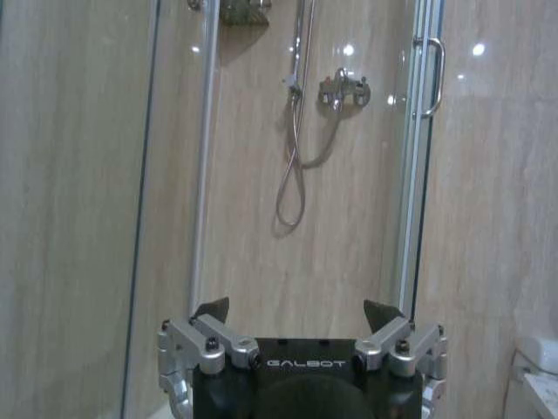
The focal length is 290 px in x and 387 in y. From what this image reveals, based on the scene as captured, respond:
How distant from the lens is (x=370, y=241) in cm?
111.2

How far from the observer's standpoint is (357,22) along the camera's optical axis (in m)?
1.184

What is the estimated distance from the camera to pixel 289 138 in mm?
1225

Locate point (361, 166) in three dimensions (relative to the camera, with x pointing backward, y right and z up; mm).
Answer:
(-1144, 320, 140)

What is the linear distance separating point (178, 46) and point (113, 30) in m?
0.287

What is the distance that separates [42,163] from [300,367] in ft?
2.429

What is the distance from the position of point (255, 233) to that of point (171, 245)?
34.3cm

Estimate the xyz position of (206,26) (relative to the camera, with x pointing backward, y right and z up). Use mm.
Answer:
(-1119, -302, 553)

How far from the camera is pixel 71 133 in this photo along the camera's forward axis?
2.216 ft

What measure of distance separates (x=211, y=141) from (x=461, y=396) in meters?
1.258

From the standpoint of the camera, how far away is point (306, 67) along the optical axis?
123.1 centimetres

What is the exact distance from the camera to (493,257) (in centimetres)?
101.1

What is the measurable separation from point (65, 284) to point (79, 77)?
378 mm

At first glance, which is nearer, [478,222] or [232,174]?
[478,222]

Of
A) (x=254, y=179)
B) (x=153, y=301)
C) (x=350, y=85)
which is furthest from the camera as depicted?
(x=254, y=179)

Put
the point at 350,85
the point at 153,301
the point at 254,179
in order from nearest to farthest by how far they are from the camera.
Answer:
the point at 153,301
the point at 350,85
the point at 254,179

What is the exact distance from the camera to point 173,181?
3.495ft

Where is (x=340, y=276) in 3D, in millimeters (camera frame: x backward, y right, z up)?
(-1127, 232, -191)

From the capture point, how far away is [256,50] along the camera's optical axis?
4.241ft

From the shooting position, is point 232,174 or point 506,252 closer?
point 506,252

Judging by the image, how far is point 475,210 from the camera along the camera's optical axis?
1036mm

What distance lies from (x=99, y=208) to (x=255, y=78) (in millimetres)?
796
